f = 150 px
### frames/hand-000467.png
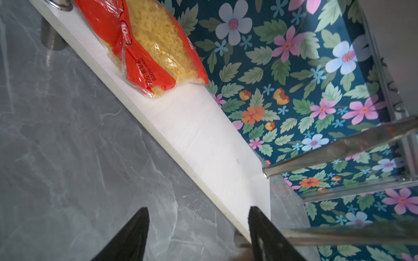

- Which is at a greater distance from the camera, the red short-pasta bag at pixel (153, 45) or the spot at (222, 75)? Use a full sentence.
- Of the red short-pasta bag at pixel (153, 45) and the spot at (222, 75), the more distant from the viewpoint is the spot at (222, 75).
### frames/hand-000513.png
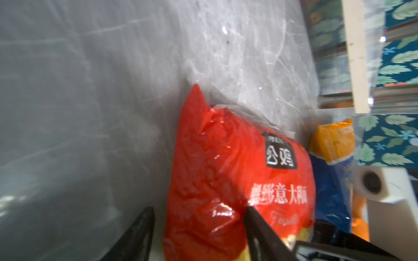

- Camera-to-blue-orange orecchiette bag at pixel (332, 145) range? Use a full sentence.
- In camera coordinates, the blue-orange orecchiette bag at pixel (332, 145) has a depth of 21.8 centimeters.
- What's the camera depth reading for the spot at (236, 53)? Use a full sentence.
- In this image, the depth of the spot at (236, 53) is roughly 13.6 centimeters.
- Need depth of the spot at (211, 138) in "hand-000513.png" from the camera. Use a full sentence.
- The spot at (211, 138) in "hand-000513.png" lies at roughly 8.4 centimeters from the camera.
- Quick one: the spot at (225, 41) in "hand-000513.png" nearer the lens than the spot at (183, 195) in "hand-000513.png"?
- Nope.
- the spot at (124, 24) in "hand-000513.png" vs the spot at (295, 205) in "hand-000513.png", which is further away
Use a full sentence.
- As for the spot at (124, 24) in "hand-000513.png" and the spot at (295, 205) in "hand-000513.png", the farther away is the spot at (295, 205) in "hand-000513.png".
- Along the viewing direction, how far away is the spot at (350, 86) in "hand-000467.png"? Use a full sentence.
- Along the camera's viewing axis, the spot at (350, 86) in "hand-000467.png" is 41.1 centimeters out.
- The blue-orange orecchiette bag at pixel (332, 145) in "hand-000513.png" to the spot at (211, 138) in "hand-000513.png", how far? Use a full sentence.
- The blue-orange orecchiette bag at pixel (332, 145) in "hand-000513.png" and the spot at (211, 138) in "hand-000513.png" sit about 23.4 centimeters from each other.
